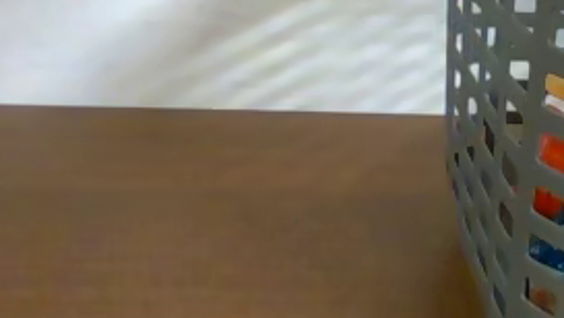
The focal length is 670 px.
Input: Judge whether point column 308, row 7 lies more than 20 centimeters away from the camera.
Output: Yes
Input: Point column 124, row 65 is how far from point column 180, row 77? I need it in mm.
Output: About 49 millimeters
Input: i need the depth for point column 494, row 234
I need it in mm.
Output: About 315 millimeters
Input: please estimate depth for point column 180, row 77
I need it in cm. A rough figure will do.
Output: About 63 centimeters
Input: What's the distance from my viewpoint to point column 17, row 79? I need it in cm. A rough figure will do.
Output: About 63 centimeters
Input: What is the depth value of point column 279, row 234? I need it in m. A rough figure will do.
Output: About 0.45 meters
